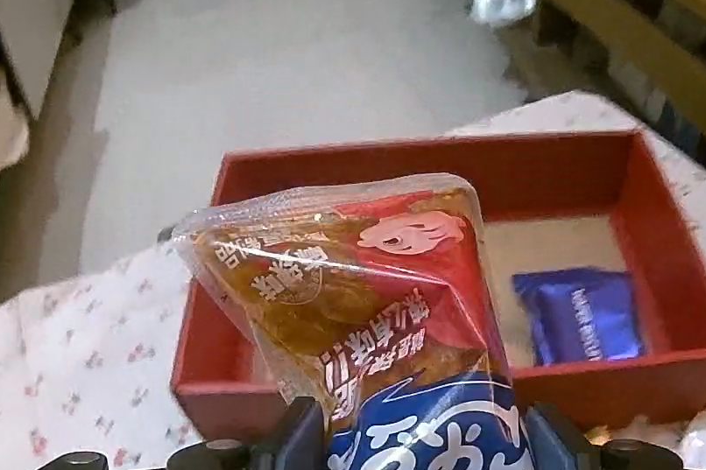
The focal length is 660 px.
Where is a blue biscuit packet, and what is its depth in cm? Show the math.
Pixel: (576, 316)
Endpoints: (528, 321), (636, 310)
Apparent size = sqrt((636 - 528)^2 + (321 - 310)^2) = 109 px
Physical size ≈ 6.8 cm
Depth = focal length * physical size / apparent size = 660 * 6.8 / 109 = 41.2 cm
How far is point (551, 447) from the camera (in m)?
0.119
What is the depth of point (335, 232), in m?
0.159
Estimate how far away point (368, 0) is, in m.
1.437
